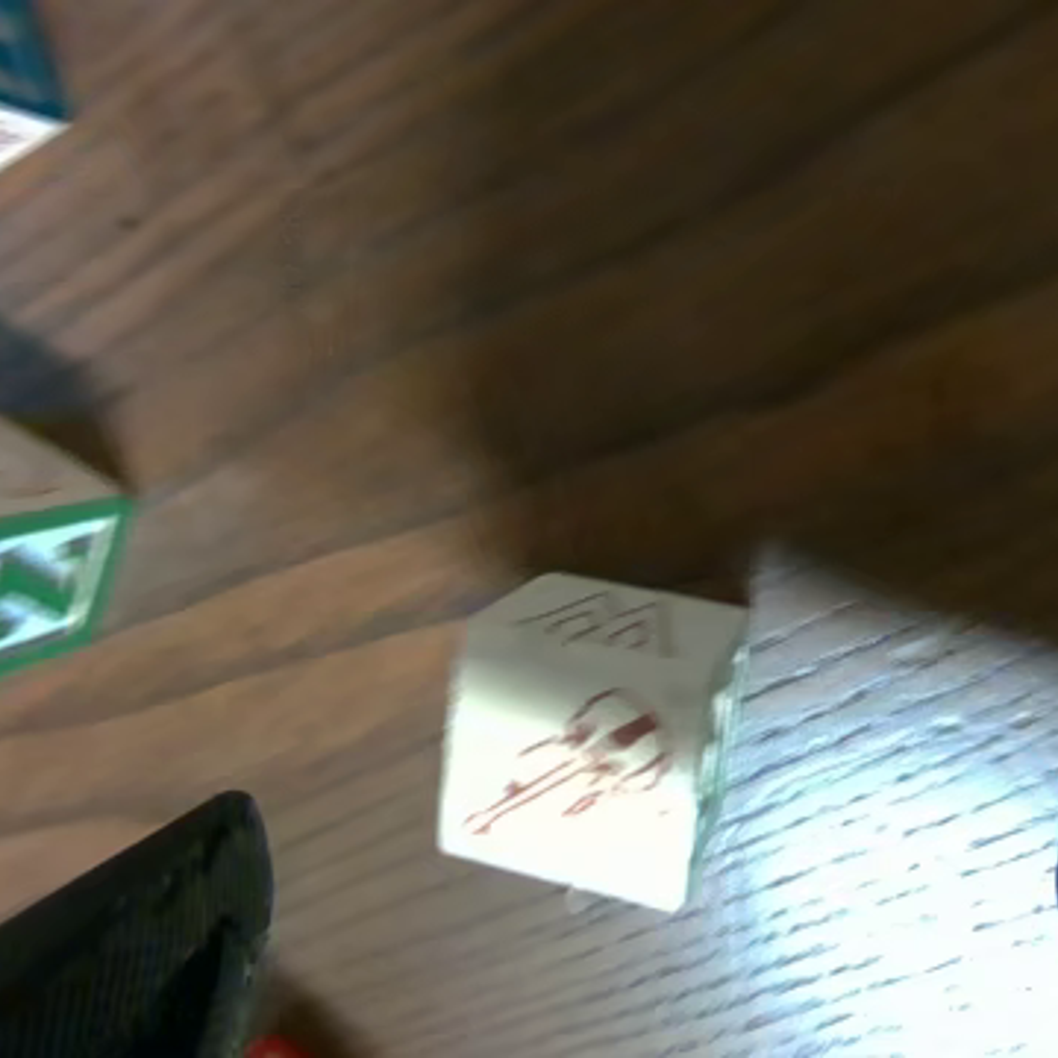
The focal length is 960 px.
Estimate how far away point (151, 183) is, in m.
0.147
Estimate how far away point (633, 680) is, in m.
0.108
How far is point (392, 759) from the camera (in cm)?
15.2
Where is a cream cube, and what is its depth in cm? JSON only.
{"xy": [592, 736], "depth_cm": 11.0}
